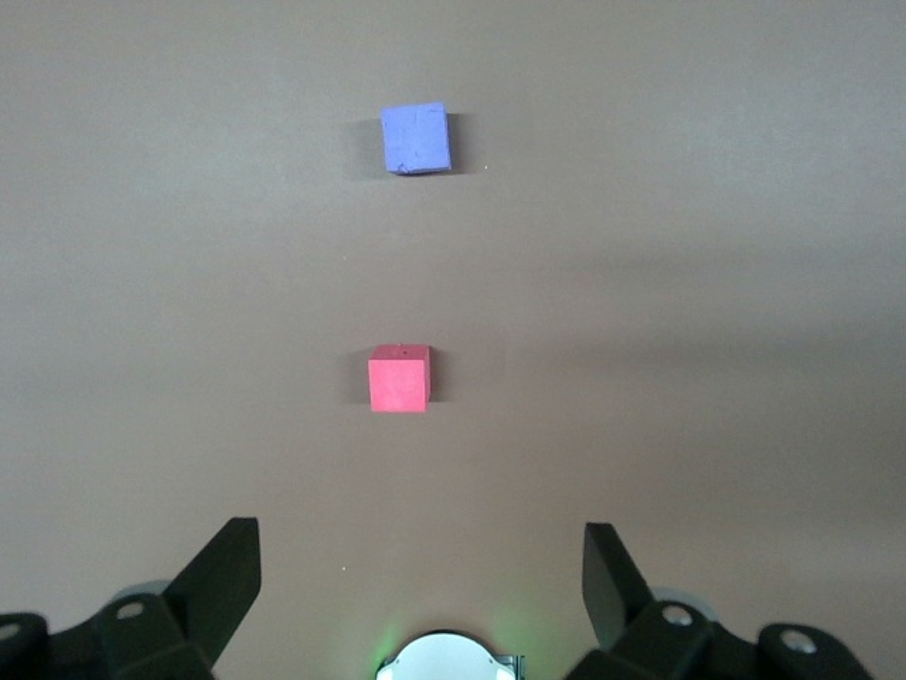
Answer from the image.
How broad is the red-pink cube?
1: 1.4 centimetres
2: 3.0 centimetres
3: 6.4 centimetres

3

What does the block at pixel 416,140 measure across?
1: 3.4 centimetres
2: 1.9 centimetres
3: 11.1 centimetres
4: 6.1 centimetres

4

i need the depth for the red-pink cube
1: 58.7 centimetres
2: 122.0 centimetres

1

